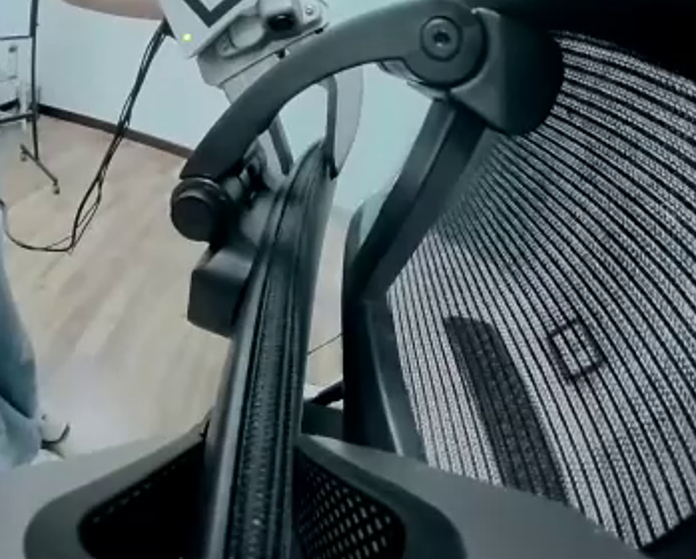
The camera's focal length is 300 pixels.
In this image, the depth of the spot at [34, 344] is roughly 26.5 in.
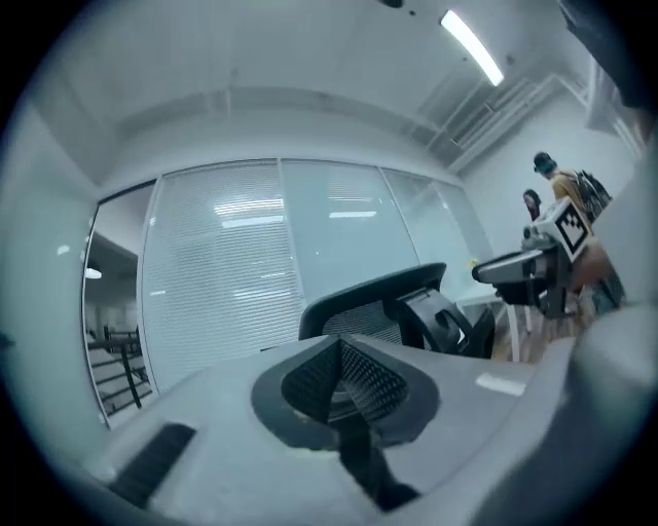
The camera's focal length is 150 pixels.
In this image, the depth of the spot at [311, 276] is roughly 39.9 in.
